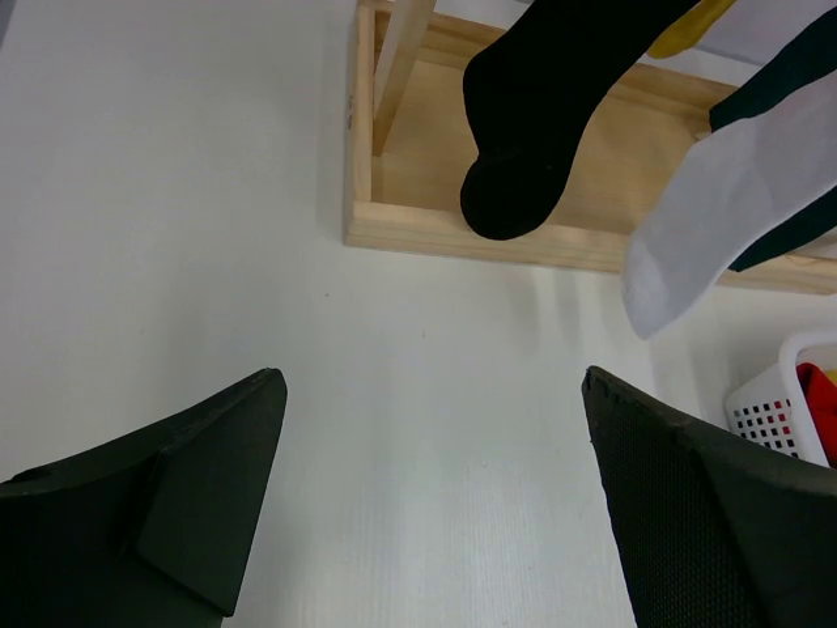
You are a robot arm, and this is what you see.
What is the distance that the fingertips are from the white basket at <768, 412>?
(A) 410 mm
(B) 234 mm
(A)
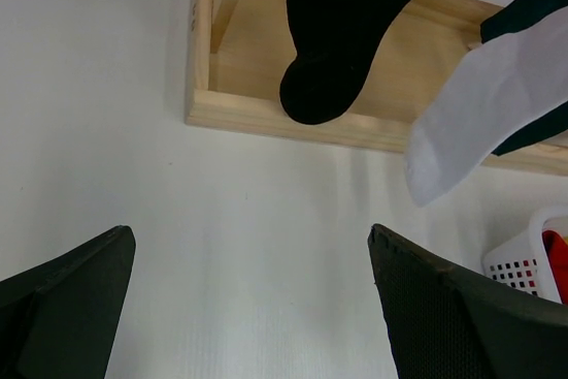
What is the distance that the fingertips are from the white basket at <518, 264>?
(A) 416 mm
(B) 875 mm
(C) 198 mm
(A)
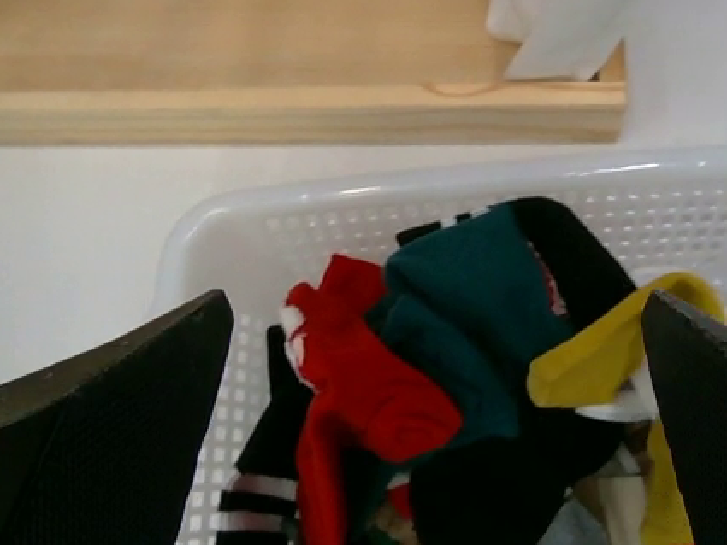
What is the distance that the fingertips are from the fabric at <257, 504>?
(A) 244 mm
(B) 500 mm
(A)
